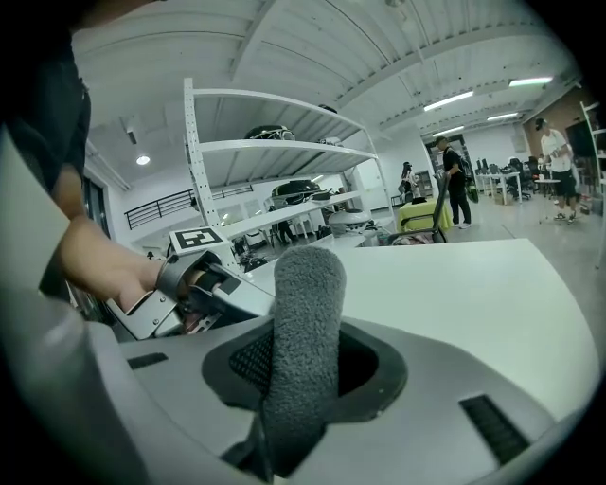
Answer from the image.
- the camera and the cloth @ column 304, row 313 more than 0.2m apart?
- nope
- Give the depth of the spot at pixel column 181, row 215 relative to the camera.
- 4.84m
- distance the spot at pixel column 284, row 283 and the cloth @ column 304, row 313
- 0.02m
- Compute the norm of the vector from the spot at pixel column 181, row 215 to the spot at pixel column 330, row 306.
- 7.20m
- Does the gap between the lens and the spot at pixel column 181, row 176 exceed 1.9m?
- yep
